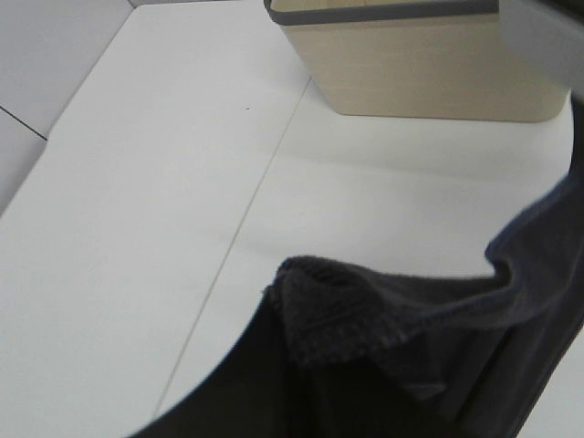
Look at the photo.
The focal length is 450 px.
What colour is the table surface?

The table surface is white.

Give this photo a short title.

Tabletop with an open container

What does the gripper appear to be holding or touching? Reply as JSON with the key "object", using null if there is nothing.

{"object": "dark grey cloth"}

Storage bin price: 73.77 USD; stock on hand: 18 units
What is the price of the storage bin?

The storage bin costs 73.77 USD.

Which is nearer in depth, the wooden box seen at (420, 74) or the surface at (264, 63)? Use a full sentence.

Looking at the wooden box seen at (420, 74) and the surface at (264, 63), the camera sits closer to the wooden box seen at (420, 74).

